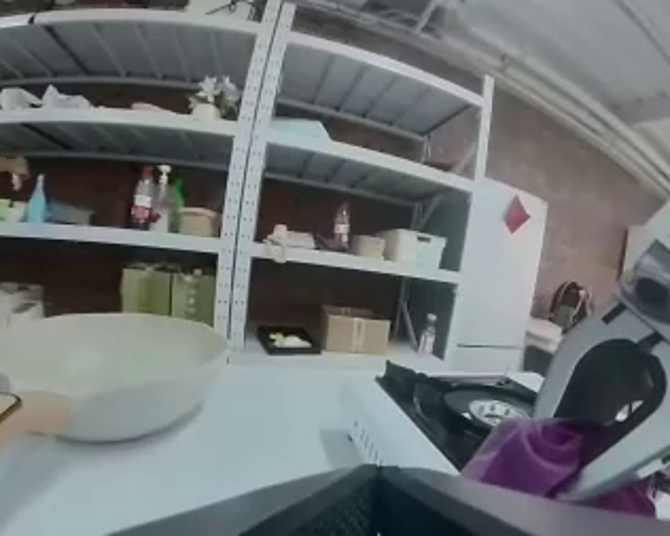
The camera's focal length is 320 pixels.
Question: The spot at 622,231 or the spot at 338,96, farther from camera?
a: the spot at 622,231 b: the spot at 338,96
Answer: a: the spot at 622,231

Question: i need the depth for the spot at 225,399
a: 1.29 meters b: 0.43 meters c: 0.75 meters
Answer: b: 0.43 meters

Question: Find the real distance, not the image one, between the spot at 338,96 and the spot at 399,433.
a: 1.14 meters b: 4.18 meters c: 1.76 meters d: 2.71 meters
Answer: c: 1.76 meters

Question: What depth would a depth sensor at the camera report for the spot at 274,323?
a: 1.01 meters b: 1.83 meters c: 3.32 meters d: 0.56 meters
Answer: b: 1.83 meters

Question: i need the depth for the spot at 586,363
a: 0.15 meters b: 0.24 meters
Answer: a: 0.15 meters

Question: Guess how far the spot at 399,433 is from the lens.
a: 0.66 meters b: 0.24 meters c: 0.40 meters d: 0.15 meters
Answer: b: 0.24 meters

